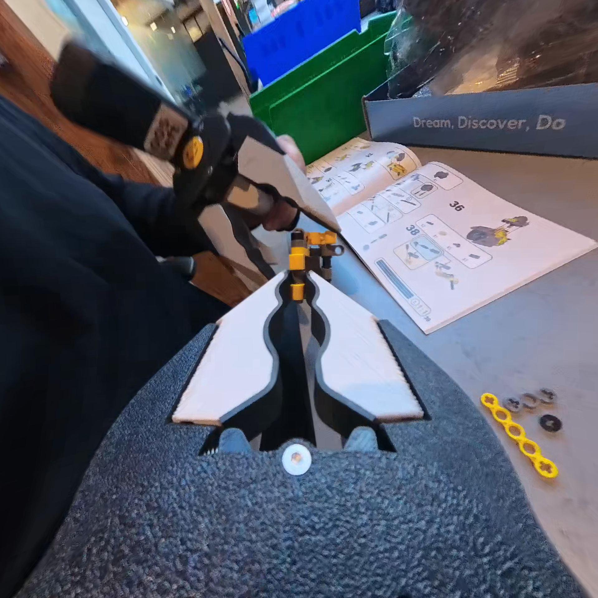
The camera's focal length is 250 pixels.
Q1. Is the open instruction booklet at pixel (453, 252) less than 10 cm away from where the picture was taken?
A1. No

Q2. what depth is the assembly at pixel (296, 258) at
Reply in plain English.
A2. Estimated at 13.2 cm.

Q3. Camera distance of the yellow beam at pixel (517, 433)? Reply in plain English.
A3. It's roughly 12.7 cm from the lens.

